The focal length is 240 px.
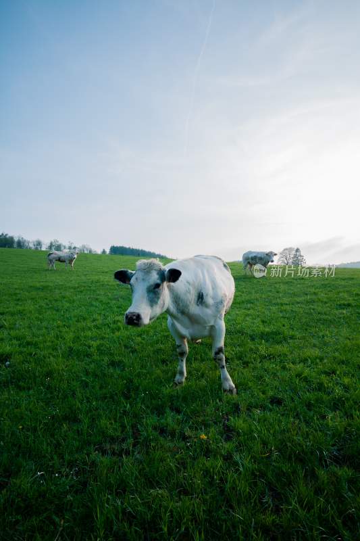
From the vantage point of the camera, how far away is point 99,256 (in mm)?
48750

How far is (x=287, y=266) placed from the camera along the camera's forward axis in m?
26.1

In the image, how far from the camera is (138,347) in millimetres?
6230

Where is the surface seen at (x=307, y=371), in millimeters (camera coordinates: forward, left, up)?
(4582, -2427, -1920)

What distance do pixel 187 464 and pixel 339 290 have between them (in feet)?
46.2

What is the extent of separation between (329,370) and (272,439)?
254 cm

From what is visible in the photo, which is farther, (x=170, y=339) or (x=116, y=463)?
(x=170, y=339)

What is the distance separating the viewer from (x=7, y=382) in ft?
15.0

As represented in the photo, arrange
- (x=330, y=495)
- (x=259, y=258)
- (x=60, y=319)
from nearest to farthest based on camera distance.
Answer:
(x=330, y=495) < (x=60, y=319) < (x=259, y=258)

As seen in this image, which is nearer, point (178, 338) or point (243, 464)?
point (243, 464)

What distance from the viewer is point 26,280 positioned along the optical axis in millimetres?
18750

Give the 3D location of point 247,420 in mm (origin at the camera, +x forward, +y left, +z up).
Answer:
(3332, -934, -2069)

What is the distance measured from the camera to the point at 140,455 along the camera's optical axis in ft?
9.31

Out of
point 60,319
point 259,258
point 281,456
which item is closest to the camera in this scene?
point 281,456

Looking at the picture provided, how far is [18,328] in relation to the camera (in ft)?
25.5

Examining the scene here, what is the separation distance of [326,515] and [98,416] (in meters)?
2.87

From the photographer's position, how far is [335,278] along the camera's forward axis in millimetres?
19016

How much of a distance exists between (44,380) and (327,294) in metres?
13.1

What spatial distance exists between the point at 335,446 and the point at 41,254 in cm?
5214

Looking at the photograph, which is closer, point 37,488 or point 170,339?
point 37,488

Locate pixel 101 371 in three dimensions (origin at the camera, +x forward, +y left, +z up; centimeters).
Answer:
(498, 162, -209)

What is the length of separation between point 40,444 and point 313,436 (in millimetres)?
3342

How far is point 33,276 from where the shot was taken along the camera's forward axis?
2111 centimetres
